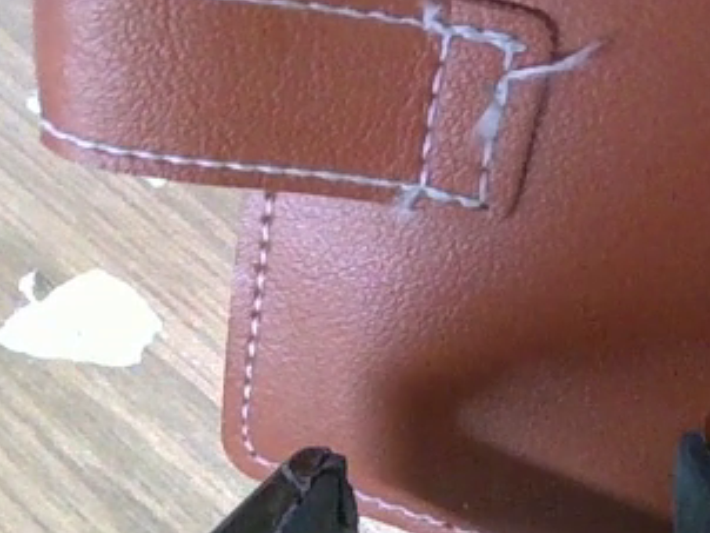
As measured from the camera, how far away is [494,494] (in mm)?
101

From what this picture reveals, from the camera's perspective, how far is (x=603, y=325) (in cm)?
8.9

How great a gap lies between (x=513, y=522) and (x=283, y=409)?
0.093ft

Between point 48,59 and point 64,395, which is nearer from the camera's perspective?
point 48,59

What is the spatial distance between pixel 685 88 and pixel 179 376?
0.096 m

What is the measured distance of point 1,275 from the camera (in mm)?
168

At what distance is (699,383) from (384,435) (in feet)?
0.114

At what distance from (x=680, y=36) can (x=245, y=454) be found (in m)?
0.068

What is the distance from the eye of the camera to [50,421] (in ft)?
0.553

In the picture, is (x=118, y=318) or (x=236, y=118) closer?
(x=236, y=118)

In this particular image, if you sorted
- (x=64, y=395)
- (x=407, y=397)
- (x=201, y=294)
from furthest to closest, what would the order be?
(x=64, y=395)
(x=201, y=294)
(x=407, y=397)

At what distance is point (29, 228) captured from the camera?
162 millimetres

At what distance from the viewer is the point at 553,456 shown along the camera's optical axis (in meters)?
0.096

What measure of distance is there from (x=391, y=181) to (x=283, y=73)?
0.014m

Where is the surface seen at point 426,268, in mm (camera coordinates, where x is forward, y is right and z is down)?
(94, 7, 0)

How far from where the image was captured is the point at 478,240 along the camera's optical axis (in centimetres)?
9.1

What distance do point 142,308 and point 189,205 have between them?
20mm

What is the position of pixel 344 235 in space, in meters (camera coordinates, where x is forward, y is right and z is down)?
(0.096, -0.001, -0.003)

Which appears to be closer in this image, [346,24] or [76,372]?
[346,24]

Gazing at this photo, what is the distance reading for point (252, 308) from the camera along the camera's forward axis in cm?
10.4

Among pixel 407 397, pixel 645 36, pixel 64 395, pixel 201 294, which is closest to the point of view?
pixel 645 36

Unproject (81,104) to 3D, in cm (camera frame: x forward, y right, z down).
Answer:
(8.4, -2.4, -1.4)

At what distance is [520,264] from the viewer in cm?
9.0
